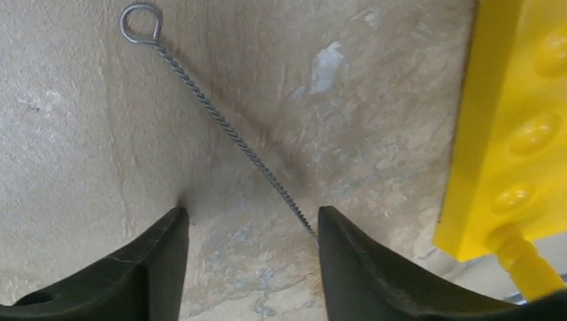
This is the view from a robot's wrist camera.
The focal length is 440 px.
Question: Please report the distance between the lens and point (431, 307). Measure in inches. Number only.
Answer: 2.6

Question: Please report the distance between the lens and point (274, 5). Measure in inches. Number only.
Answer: 4.3

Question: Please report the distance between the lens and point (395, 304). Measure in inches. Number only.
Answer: 2.7

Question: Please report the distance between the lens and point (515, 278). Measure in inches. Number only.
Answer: 6.8

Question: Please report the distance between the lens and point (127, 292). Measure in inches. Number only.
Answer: 3.0

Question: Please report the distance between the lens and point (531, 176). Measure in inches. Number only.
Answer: 6.5

